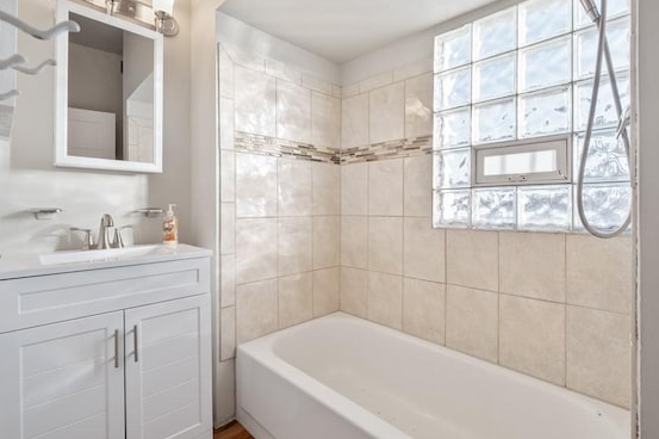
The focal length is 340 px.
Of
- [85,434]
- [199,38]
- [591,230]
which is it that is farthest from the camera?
[199,38]

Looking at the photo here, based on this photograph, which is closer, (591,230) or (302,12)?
(591,230)

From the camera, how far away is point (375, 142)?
6.90ft

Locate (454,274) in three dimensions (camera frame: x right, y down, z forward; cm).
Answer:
(66, 29, 174)

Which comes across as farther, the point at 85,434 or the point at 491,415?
the point at 491,415

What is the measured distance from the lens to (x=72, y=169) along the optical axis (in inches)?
63.0

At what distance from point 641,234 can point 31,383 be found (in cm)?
164

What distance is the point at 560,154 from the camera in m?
1.35

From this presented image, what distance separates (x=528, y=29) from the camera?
1.44m

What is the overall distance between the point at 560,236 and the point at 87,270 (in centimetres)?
184

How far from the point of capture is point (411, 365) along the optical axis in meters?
1.84

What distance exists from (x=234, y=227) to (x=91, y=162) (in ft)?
2.31

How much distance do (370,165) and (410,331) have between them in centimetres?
103

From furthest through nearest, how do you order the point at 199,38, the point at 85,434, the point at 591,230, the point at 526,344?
the point at 199,38
the point at 526,344
the point at 85,434
the point at 591,230

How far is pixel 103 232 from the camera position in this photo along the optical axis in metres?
1.63

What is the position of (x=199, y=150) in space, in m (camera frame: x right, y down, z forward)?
(-0.72, -0.38, 1.90)

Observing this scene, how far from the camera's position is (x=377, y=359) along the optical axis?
2000mm

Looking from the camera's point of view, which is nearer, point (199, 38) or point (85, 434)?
point (85, 434)

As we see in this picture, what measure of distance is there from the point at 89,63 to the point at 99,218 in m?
0.74

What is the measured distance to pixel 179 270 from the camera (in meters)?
1.49

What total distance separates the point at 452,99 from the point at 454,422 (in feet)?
5.23

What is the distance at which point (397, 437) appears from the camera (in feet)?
3.70

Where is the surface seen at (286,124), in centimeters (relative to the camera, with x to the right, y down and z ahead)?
(-26, -58, 204)
